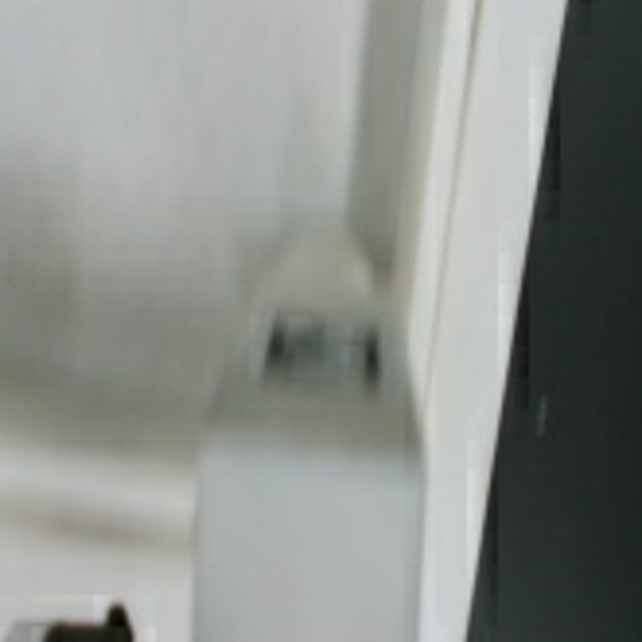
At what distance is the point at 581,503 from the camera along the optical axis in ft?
0.658

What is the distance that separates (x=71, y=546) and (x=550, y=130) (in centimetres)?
14.6

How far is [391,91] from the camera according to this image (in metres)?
0.173

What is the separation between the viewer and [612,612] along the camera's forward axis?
20.8cm

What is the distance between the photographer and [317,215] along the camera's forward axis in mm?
175

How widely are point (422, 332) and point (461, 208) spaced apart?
2.0 cm

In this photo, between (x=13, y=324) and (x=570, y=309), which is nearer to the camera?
(x=13, y=324)

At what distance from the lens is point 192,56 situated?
0.545ft

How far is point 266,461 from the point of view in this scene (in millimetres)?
82

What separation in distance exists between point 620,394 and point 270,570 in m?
0.154

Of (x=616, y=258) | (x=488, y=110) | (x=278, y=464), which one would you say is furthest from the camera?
(x=616, y=258)

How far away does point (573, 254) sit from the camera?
18.8 centimetres

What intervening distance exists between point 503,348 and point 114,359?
106mm

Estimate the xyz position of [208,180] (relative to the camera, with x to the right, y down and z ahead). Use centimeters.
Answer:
(-3.1, -2.2, 17.1)

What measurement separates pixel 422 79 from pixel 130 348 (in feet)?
0.300

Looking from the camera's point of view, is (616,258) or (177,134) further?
(616,258)

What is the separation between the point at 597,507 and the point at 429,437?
79mm

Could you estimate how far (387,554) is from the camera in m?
0.084

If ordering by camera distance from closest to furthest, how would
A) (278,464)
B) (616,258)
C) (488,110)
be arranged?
(278,464) < (488,110) < (616,258)

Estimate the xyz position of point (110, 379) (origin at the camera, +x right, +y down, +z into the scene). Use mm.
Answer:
(-59, 9, 175)

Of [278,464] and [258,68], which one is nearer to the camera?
[278,464]

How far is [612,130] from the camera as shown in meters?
0.183

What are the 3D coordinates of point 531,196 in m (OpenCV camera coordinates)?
(0.053, -0.018, 0.153)
